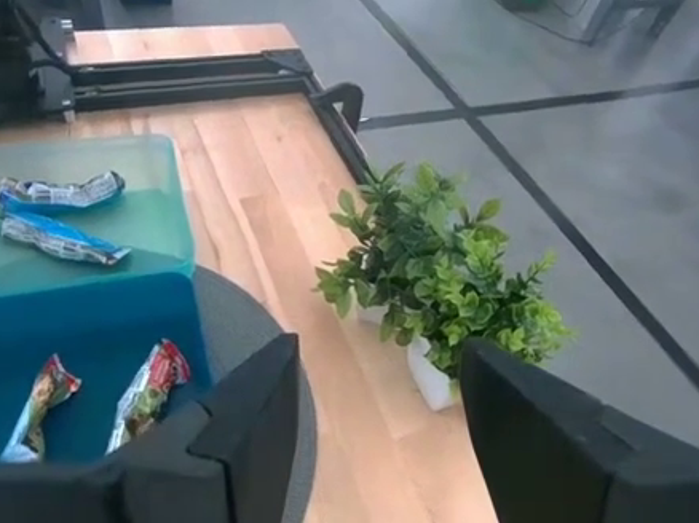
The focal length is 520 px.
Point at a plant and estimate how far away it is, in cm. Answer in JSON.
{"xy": [441, 289], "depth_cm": 39.2}
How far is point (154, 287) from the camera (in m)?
0.436
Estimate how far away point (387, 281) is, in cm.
43.3
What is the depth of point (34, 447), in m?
0.366
